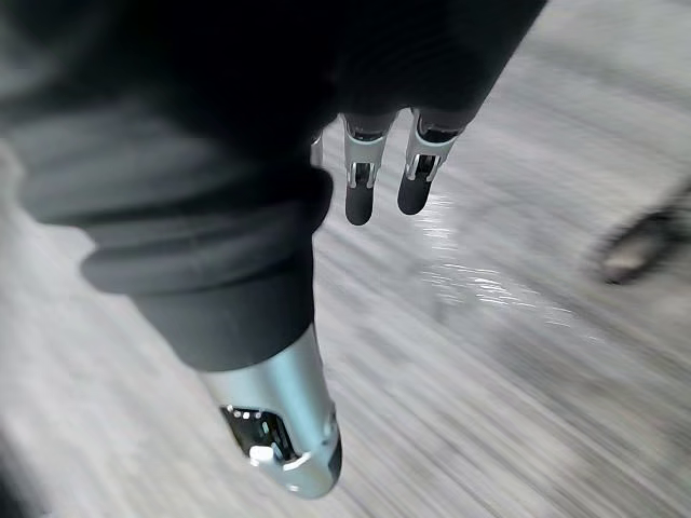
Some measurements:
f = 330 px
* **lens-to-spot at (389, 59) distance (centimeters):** 7
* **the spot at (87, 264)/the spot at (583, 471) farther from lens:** spot at (583, 471)
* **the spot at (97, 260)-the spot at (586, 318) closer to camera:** spot at (97, 260)
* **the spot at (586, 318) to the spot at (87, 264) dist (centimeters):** 63
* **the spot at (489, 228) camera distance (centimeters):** 59
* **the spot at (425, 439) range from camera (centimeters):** 59
